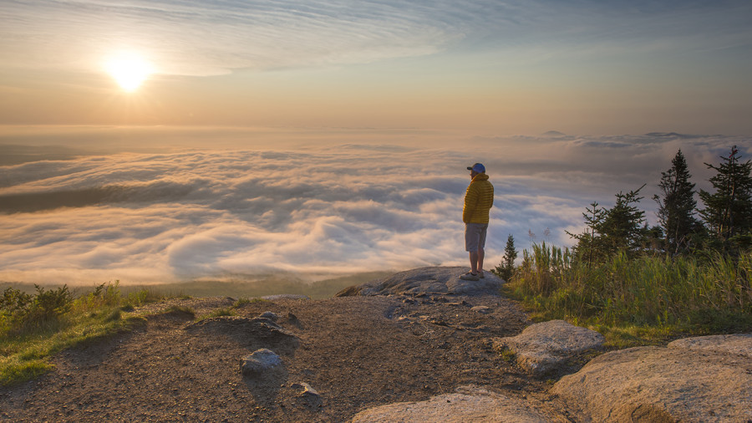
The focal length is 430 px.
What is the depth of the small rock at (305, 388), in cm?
464.1
